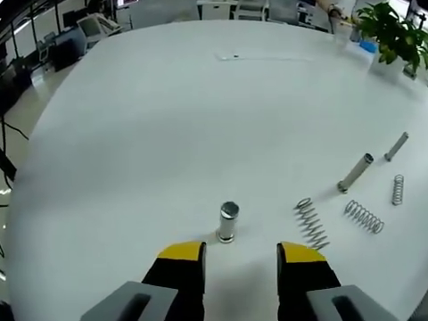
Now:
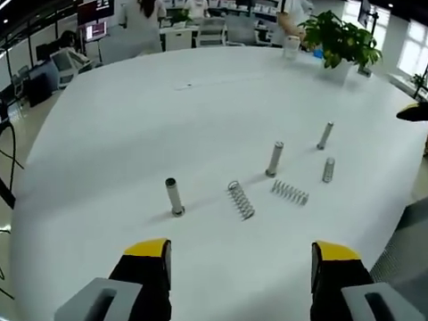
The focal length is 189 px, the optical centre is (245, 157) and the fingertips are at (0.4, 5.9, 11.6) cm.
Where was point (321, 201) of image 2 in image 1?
[395, 229]
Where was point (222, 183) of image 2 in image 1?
[286, 198]
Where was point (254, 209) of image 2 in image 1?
[326, 238]
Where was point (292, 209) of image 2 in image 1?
[366, 238]
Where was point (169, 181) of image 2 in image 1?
[229, 205]
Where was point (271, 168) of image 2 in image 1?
[346, 184]
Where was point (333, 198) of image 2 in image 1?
[407, 227]
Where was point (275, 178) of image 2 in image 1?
[348, 196]
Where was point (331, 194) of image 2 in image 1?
[404, 222]
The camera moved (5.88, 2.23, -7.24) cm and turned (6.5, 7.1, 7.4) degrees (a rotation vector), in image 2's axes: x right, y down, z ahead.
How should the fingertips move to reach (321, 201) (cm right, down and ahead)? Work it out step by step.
Match in image 1: (395, 229)
Lens distortion: too large to triangulate
Estimated depth ≈ 25.7 cm
Right of the camera ≈ 11.2 cm
Down from the camera ≈ 6.4 cm
Offset = (right, down, depth) - fingertips = (11.2, 6.4, 25.7) - (0.4, 5.9, 11.6) = (10.8, 0.5, 14.1) cm
Between the fingers? no
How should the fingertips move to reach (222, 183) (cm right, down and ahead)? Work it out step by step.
Match in image 1: (286, 198)
Lens distortion: small
Without the rotation = (286, 198) rotated by (-6.5, -7.1, -7.4) degrees = (269, 216)
Disparity in x = 269 - 222 = 47 px
Pixels from centre = 269 - 245 = 24 px
Depth = (focal length * move right - pixels from centre * move ahead) / disparity = (189 * 5.88 - 24 * (-7.24)) / 47 = (1111.32 - (-173.76)) / 47 = 1285.08 / 47 = 27.3 cm
Right of the camera = (x - centre x) * depth / focal length = (222 - 245) * 27.3 / 189 = -3.3 cm
Down from the camera = (y - centre y) * depth / focal length = (183 - 157) * 27.3 / 189 = 3.8 cm
Offset = (right, down, depth) - fingertips = (-3.3, 3.8, 27.3) - (0.4, 5.9, 11.6) = (-3.7, -2.1, 15.7) cm
Between the fingers? no
